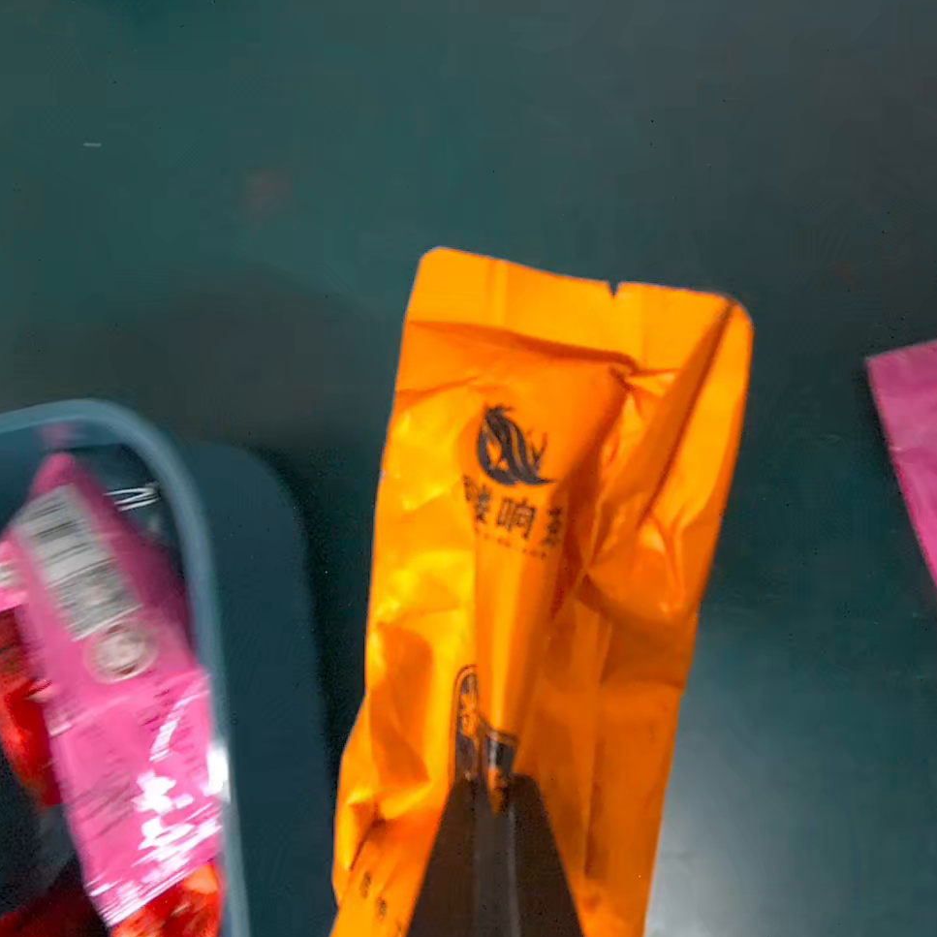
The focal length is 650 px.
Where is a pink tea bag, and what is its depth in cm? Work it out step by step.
Pixel: (89, 584)
Endpoints: (33, 485), (189, 872)
Size in pixels = √((189 - 33)² + (872 - 485)²) = 417 px
Real size ≈ 12.1 cm
Depth = focal length · real size / size in pixels = 650 · 12.1 / 417 = 18.9 cm
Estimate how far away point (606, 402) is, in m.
0.089
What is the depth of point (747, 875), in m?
0.186
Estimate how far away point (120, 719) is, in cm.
18.8
